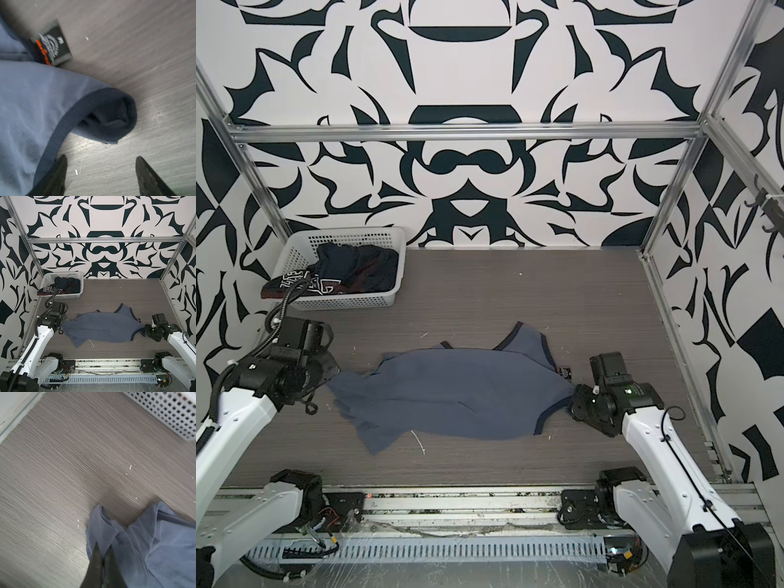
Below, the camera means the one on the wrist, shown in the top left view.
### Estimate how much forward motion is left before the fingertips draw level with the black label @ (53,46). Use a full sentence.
The black label @ (53,46) lies ahead of the gripper tips, along the gripper axis, by 7.9 centimetres.

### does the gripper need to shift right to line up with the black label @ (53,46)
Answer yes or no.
no

